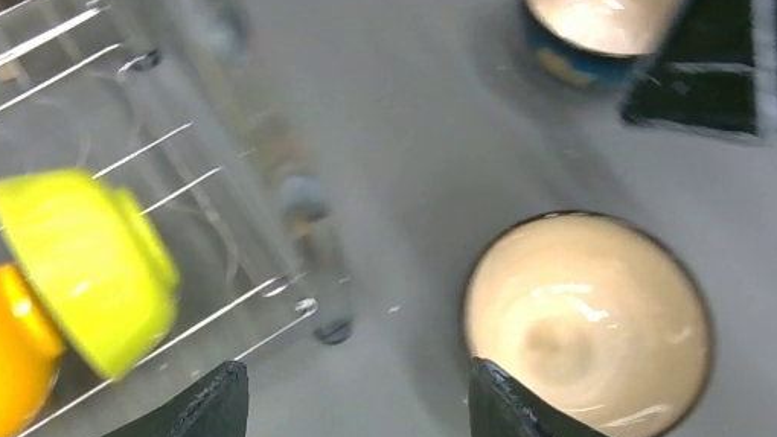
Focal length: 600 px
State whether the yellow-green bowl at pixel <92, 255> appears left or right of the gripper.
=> Left
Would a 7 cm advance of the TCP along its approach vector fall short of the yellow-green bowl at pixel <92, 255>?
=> Yes
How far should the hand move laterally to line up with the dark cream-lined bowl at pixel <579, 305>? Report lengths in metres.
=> 0.135 m to the right
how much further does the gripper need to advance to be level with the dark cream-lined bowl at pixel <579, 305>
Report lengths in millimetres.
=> ~148 mm
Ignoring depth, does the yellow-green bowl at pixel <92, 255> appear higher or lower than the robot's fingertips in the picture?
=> Higher
